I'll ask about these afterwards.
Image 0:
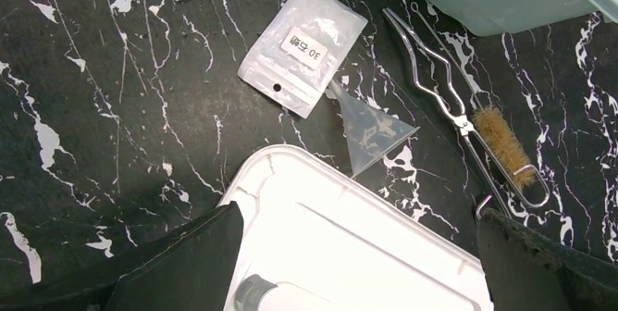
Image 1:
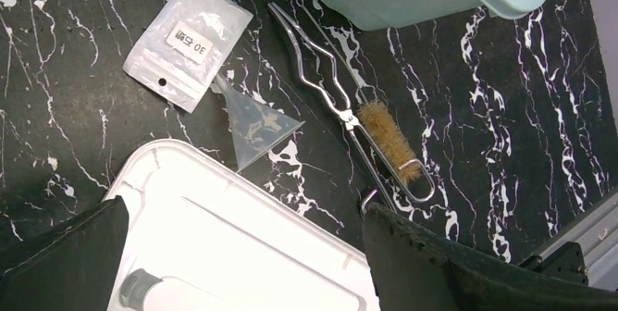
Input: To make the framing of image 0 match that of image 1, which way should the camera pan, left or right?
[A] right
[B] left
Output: [A] right
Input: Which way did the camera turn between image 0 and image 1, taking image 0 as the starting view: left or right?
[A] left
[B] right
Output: [B] right
